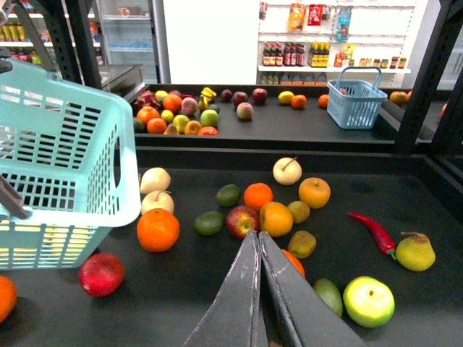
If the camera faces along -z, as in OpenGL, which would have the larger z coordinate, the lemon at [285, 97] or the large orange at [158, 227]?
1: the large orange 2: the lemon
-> 1
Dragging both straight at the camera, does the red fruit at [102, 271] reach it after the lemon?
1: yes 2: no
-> 2
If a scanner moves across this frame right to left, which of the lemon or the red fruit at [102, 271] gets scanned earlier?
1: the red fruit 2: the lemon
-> 2
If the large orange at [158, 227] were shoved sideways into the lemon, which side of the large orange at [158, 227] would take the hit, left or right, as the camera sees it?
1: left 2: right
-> 2
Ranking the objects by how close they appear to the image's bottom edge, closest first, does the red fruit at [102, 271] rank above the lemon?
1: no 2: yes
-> 2
